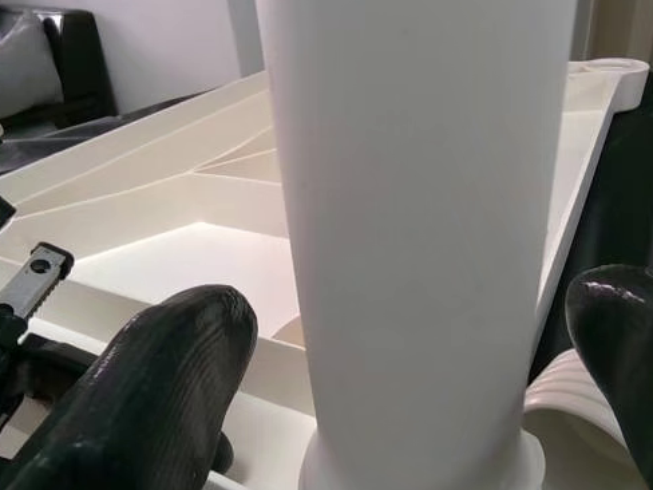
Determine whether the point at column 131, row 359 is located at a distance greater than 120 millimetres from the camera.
no
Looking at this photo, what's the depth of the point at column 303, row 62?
around 61 millimetres
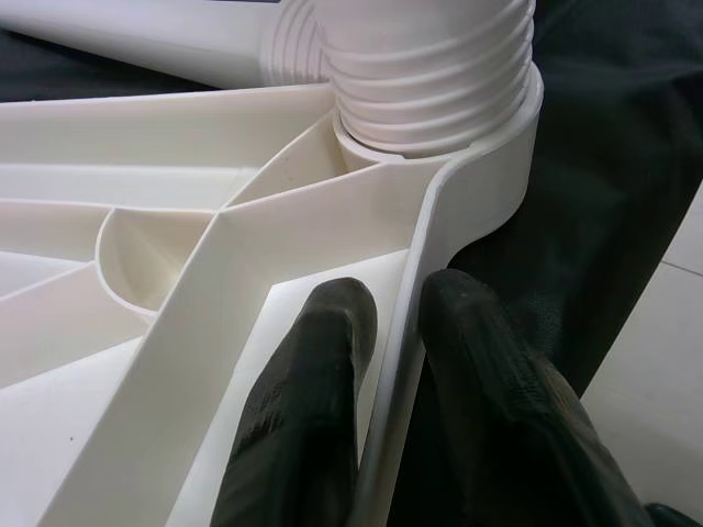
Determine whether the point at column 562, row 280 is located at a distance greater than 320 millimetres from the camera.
no
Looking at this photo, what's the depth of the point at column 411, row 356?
around 92 millimetres
